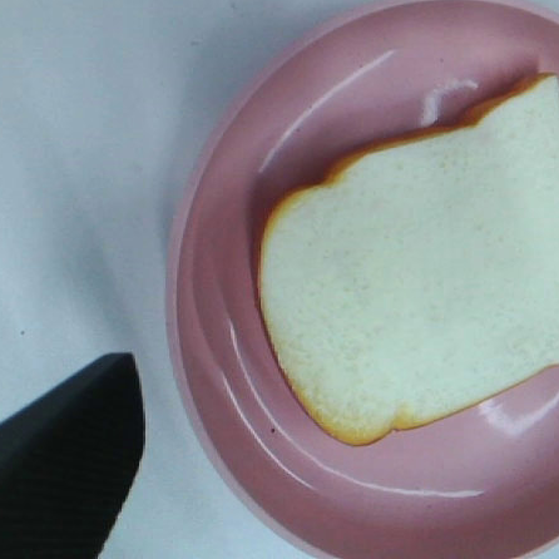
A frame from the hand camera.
Right now, the pink plate seen at column 490, row 480 is 16.3 centimeters from the gripper tips.
